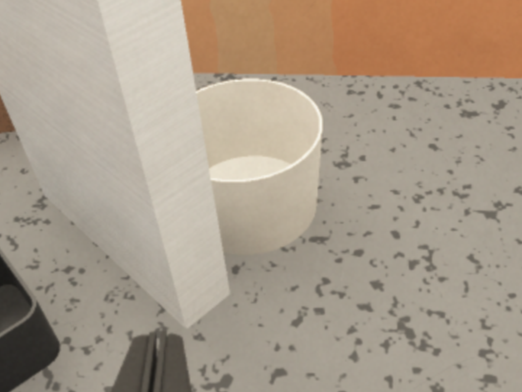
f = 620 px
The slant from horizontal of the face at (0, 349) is 90 degrees.
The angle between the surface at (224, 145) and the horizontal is 87 degrees.
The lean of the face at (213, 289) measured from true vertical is 0 degrees.
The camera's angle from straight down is 45 degrees.
